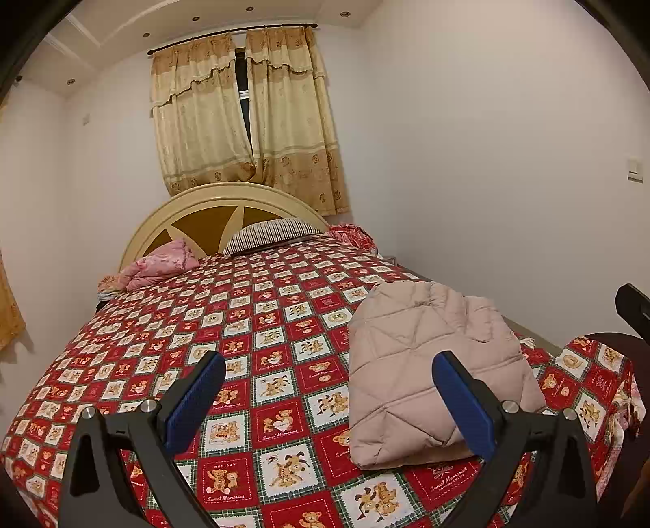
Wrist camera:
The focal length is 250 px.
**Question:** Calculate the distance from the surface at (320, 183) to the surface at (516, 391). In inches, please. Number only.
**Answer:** 73.7

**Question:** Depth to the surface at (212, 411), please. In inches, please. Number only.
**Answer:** 14.6

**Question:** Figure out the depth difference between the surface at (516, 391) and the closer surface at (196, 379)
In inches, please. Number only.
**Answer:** 5.1

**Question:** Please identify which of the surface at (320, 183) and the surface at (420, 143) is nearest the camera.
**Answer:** surface at (420, 143)

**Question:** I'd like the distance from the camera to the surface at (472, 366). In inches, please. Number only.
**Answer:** 9.9

